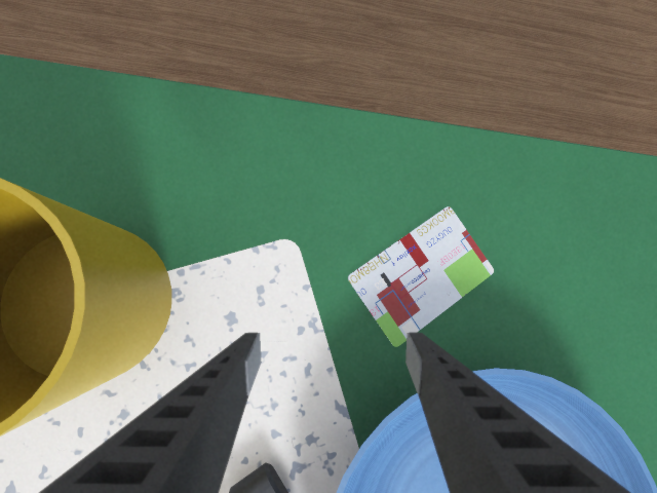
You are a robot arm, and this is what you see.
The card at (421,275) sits 22.7 cm from the camera.
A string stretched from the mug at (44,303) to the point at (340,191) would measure 17.9 cm.
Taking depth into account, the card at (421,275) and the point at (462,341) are 5.0 cm apart.
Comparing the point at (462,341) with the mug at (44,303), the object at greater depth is the point at (462,341).
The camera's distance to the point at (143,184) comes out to 21.1 cm.
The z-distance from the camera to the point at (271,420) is 20.3 cm.
